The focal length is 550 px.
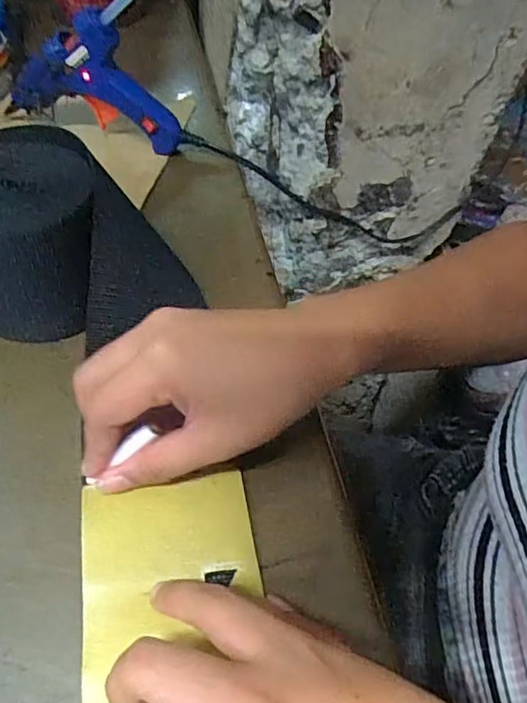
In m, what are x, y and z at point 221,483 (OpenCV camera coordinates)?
(-0.020, 0.063, 0.266)

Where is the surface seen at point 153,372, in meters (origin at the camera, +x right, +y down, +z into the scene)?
(-0.044, 0.008, 0.219)

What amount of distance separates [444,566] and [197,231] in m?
0.260

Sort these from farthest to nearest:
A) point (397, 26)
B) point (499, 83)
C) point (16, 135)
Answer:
point (499, 83), point (397, 26), point (16, 135)

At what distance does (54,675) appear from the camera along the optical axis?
8.52 inches

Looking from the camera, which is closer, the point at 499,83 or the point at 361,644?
the point at 361,644

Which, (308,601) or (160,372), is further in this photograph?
(308,601)

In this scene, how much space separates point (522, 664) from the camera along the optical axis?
0.804 ft

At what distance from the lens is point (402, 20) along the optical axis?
1.169 ft

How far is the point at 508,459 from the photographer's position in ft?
0.704

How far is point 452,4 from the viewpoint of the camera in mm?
354

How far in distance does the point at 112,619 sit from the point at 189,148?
34.0cm

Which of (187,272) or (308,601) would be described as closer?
(308,601)

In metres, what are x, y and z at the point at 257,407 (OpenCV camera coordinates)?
(-0.003, 0.024, 0.234)

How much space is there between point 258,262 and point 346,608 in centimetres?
21.5

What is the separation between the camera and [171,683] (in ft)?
0.543

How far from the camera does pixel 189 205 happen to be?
399 mm

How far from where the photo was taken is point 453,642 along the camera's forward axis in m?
0.293

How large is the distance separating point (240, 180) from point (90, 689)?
338mm

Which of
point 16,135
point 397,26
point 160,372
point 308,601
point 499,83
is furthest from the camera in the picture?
point 499,83

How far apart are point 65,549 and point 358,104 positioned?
34.6 cm

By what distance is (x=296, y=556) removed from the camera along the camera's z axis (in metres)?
0.254

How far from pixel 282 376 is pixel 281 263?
0.313 m
